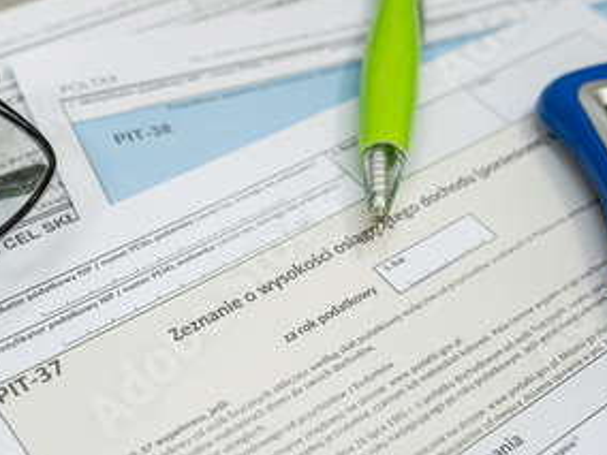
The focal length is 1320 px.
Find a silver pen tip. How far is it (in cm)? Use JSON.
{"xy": [381, 180], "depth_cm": 31.0}
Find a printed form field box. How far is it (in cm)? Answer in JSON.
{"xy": [434, 253], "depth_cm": 31.2}
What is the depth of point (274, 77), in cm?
34.7
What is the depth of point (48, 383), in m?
0.283
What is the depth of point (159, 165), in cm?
32.5
